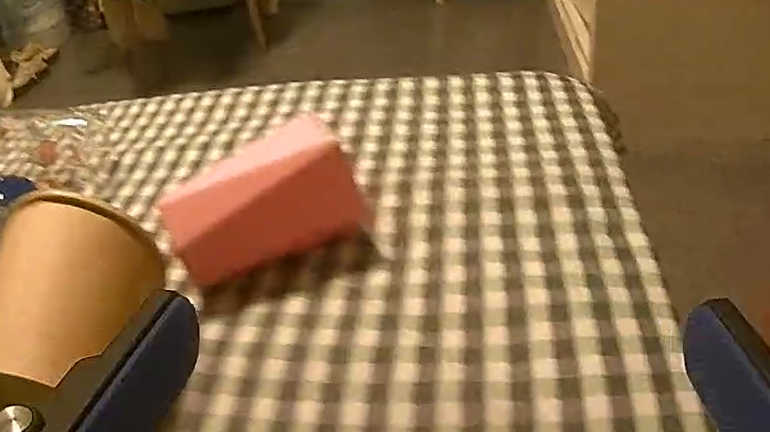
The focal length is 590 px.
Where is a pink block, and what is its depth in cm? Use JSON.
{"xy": [283, 196], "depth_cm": 27.0}
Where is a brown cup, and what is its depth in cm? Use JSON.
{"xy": [72, 264], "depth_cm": 18.9}
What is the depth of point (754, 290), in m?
0.871
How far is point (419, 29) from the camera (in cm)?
204.4
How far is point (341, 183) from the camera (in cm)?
28.1
